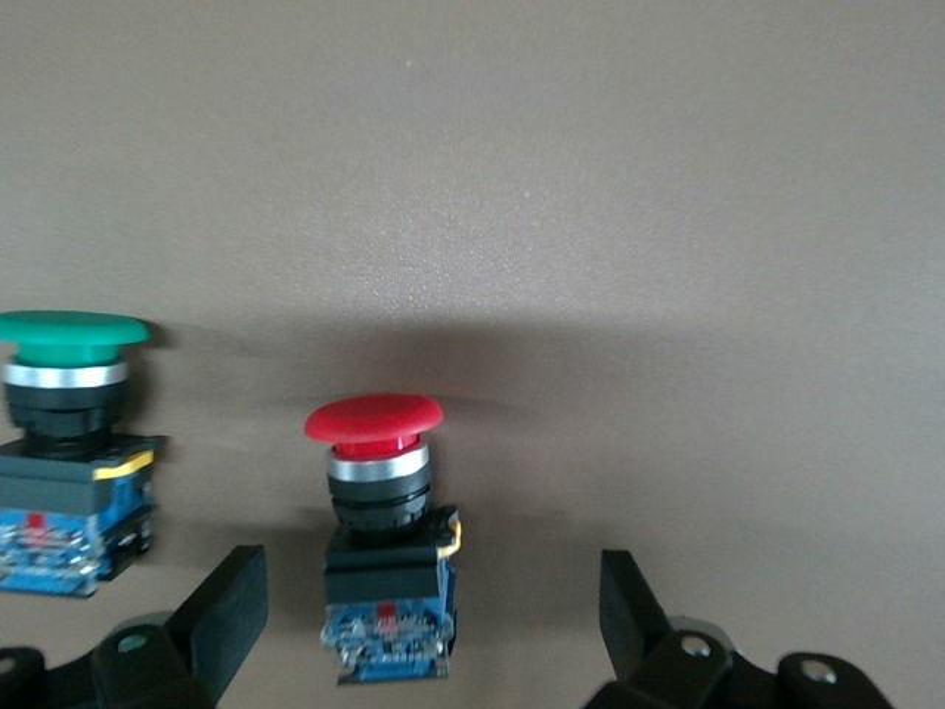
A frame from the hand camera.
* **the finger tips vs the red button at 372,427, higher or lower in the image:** lower
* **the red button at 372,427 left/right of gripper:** left
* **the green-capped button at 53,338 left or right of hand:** left
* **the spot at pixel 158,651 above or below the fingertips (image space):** below
